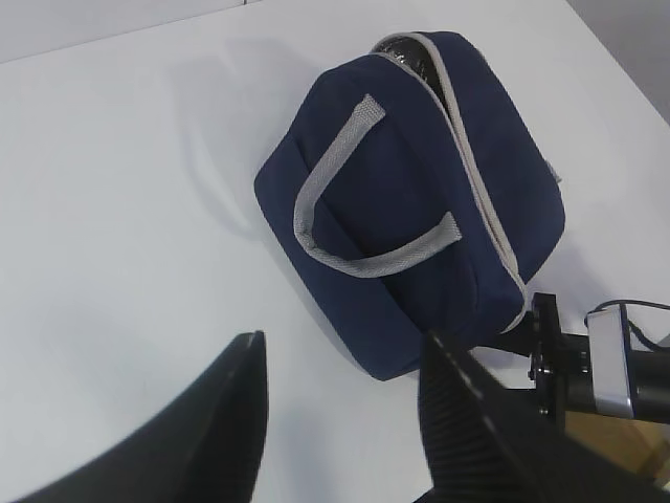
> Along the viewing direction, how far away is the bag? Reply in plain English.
Its depth is about 36.2 centimeters.
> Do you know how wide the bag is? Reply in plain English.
Around 23.4 centimeters across.
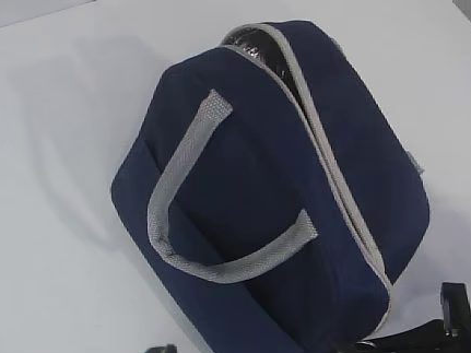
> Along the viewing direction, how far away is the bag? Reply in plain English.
Its depth is about 35.6 centimeters.
